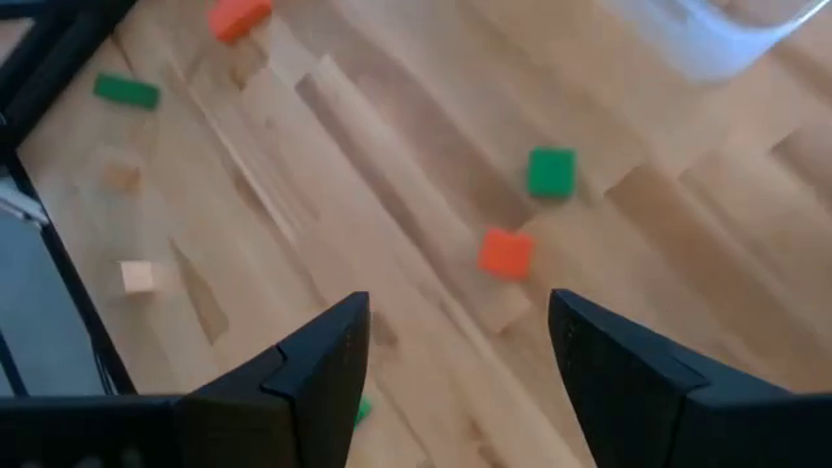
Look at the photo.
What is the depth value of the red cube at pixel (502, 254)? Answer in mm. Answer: 288mm
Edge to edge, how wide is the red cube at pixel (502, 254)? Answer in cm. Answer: 3.5cm
